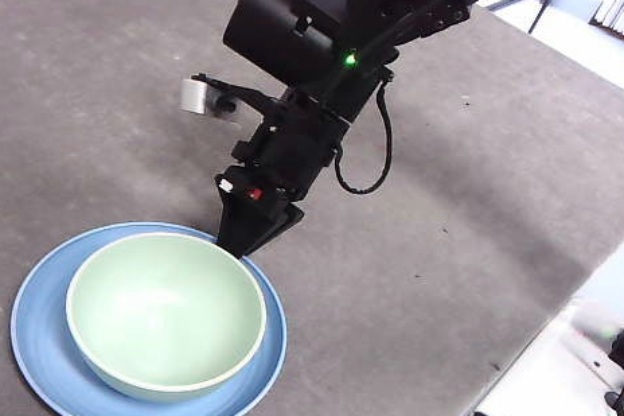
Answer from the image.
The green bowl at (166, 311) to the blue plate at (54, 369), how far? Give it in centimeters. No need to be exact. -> ~10 cm
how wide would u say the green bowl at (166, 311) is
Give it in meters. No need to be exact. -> Roughly 0.14 m.
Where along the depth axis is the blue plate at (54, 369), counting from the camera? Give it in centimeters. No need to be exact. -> That's 43 cm.
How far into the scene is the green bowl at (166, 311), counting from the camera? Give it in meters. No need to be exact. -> Estimated at 0.48 m.
